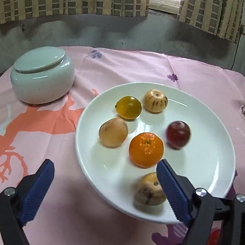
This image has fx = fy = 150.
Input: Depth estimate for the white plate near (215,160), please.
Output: Approximately 220 millimeters.
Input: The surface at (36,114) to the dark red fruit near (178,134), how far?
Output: Approximately 246 millimeters.
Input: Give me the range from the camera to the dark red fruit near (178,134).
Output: Approximately 212 millimeters.
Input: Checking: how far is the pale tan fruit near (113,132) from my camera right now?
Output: Approximately 204 millimeters.
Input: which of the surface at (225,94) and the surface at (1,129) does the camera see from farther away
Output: The surface at (225,94).
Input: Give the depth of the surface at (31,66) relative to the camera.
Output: Approximately 223 millimeters.
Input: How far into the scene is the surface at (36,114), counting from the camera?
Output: Approximately 255 millimeters.
